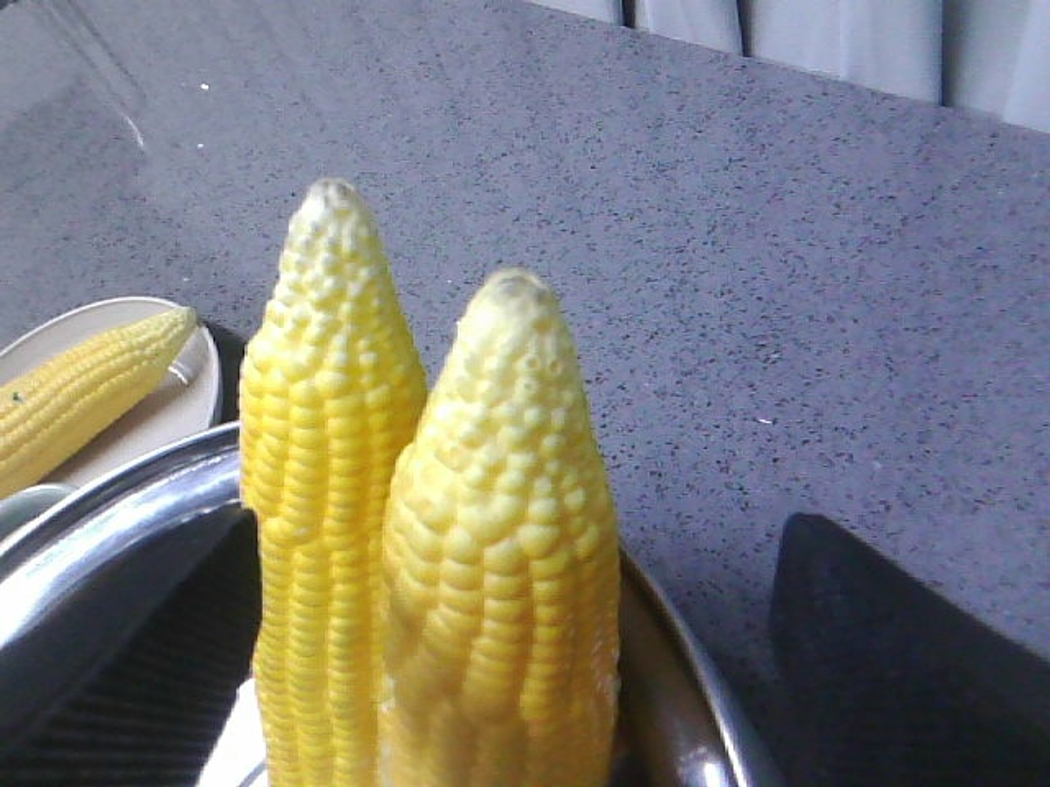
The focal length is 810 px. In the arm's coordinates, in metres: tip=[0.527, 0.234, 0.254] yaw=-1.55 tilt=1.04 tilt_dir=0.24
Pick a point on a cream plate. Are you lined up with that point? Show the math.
Cream plate: pixel (184, 405)
Spot straight below the gripper: (539, 586)
Offset right in the image ≈ -0.252 m
Offset up in the image ≈ 0.193 m
Image right, in the arm's axes = (cos(yaw), sin(yaw)) = (cos(-1.55), sin(-1.55)) = (0.021, -1.000)
Image up, in the arm's axes = (-sin(yaw), cos(yaw)) = (1.000, 0.021)
Move = offset right × image right + offset up × image up = -0.252 × (0.021, -1.000) + 0.193 × (1.000, 0.021) = (0.188, 0.256) m
New position = tip + move = (0.527, 0.234) + (0.188, 0.256) = (0.715, 0.490) m
Length of the move = √(0.188² + 0.256²) = 0.318 m
Lined up (within 0.02 m)? 0.318 ≥ 0.02, so no
